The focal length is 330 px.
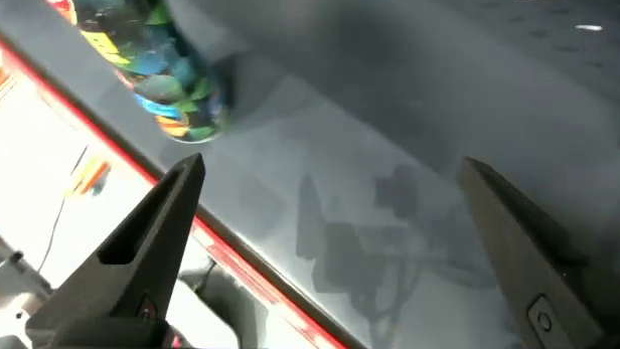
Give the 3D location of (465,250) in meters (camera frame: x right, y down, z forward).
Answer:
(0.128, 0.063, 0.269)

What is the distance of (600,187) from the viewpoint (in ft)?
0.934

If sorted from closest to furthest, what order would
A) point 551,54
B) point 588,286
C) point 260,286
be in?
point 588,286 → point 260,286 → point 551,54

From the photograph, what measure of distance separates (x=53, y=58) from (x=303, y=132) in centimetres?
26.4

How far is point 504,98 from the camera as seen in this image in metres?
0.309

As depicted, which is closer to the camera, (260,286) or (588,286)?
(588,286)

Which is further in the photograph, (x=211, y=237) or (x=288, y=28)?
(x=288, y=28)

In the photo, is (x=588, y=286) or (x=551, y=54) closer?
(x=588, y=286)

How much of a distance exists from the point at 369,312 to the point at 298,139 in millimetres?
156

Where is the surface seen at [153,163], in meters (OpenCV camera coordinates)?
(-0.138, -0.010, 0.291)

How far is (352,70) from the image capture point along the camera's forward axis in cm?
31.8

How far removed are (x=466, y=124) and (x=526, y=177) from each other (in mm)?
69

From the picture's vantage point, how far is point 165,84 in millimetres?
217

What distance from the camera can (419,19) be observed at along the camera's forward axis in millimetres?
336

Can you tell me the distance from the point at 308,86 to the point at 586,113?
261mm

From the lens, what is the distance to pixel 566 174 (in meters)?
0.288

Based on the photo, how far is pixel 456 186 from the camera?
0.284m

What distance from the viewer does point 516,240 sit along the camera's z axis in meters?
0.089

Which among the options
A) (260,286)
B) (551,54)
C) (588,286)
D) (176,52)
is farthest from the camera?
(551,54)

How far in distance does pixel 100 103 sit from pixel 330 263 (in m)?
0.261

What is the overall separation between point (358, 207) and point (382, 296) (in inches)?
2.86

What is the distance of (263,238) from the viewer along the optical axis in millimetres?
270

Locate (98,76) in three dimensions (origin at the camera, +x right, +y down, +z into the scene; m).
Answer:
(-0.207, -0.095, 0.319)
